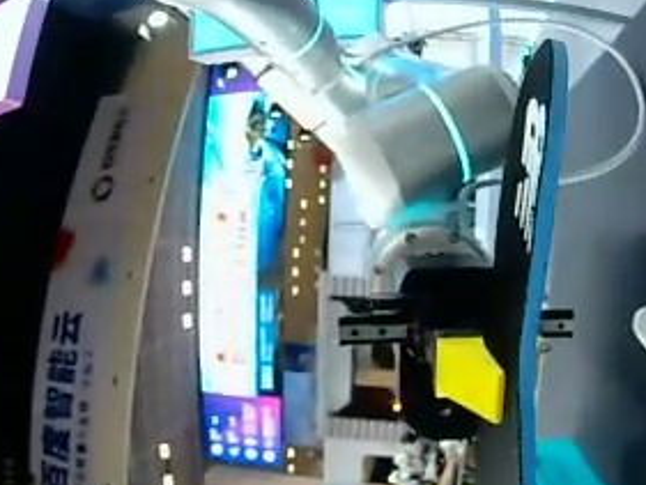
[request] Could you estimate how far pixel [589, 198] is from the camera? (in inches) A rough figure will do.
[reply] Around 29in
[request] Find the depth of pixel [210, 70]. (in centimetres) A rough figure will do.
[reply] Around 682cm
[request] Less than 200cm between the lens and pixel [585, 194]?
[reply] Yes
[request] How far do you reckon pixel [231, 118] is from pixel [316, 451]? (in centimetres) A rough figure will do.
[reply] Around 500cm
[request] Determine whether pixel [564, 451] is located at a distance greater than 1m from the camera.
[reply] No
